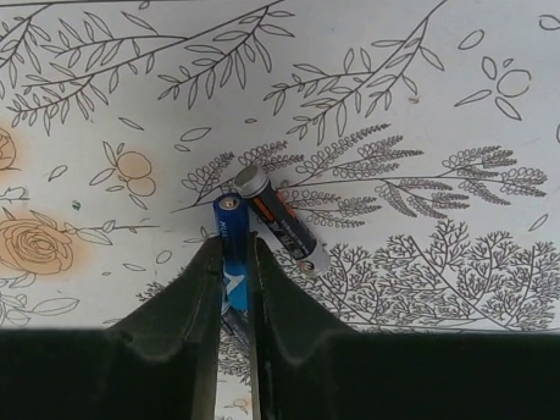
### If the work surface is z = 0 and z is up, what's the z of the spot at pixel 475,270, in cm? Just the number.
0.0

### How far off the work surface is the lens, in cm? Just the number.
11.8

